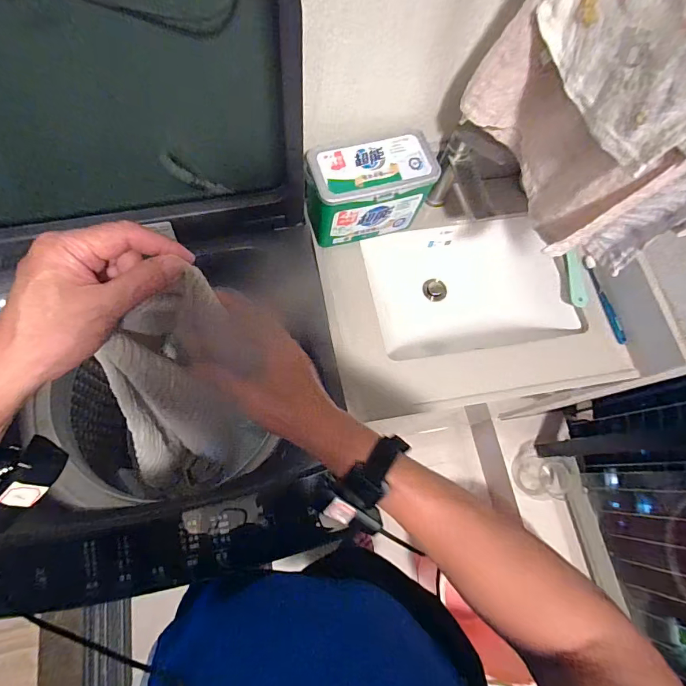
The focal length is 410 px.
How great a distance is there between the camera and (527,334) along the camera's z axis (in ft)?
3.095

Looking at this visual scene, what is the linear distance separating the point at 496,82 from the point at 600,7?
15.2 centimetres

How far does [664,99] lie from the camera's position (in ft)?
1.352

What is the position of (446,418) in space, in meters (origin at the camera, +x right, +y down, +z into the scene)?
(0.360, 0.272, 1.516)

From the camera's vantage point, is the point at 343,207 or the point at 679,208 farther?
the point at 343,207

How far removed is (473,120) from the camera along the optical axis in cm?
65.4

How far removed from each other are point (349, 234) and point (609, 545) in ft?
4.079

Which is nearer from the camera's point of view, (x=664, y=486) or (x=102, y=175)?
(x=102, y=175)

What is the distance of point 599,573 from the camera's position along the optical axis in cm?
122.5

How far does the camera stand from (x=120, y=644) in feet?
3.901

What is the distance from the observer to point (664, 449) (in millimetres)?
1164

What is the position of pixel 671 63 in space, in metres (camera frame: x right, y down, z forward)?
(0.299, -0.257, 0.403)

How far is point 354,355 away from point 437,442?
2.933 ft

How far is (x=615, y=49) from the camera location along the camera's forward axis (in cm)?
45.2

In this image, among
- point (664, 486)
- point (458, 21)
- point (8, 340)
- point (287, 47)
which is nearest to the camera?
point (8, 340)

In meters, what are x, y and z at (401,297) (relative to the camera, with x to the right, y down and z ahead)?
(0.139, -0.113, 1.028)

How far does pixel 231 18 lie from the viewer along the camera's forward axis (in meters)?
0.513

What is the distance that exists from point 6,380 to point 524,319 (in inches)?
36.59

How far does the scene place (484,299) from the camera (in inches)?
38.68

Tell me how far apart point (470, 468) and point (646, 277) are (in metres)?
0.889

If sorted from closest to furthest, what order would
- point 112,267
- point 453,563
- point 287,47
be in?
point 112,267 → point 453,563 → point 287,47

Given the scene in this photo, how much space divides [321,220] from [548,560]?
2.006 feet

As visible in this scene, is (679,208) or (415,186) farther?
(415,186)
